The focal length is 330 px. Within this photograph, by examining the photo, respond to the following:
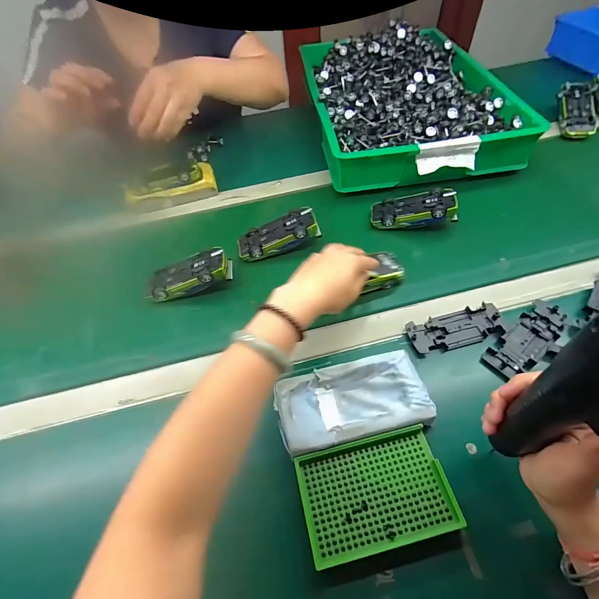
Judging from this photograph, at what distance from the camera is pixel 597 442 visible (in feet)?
0.647

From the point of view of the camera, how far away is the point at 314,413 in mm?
354

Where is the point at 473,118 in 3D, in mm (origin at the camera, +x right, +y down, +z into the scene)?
(311, -323, 586)

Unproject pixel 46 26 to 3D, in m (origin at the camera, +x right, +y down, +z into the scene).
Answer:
(-0.495, -0.534, 0.641)

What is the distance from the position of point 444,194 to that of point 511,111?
0.262m

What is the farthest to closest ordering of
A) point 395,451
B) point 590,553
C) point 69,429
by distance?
point 69,429 > point 395,451 > point 590,553

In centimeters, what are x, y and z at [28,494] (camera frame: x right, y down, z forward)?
(-50.3, 36.2, 60.8)

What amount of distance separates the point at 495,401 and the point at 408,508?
13.1 centimetres

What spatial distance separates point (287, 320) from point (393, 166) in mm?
399

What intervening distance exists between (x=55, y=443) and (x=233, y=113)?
880 mm

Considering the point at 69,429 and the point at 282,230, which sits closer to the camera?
the point at 282,230

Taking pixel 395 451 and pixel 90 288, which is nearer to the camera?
pixel 395 451

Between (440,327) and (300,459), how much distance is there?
0.779ft

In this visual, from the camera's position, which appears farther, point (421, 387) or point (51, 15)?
point (51, 15)

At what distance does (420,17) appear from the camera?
141.2 cm

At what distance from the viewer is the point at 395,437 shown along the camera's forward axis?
343 millimetres

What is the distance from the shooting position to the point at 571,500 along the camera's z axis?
23.3cm

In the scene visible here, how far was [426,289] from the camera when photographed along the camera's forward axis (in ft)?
1.638

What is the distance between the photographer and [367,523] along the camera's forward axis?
30.4cm

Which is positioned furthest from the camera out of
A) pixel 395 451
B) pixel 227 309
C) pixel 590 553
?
pixel 227 309

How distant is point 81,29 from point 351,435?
0.888 meters

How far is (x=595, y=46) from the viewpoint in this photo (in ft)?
2.535

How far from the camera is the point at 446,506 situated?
305 mm
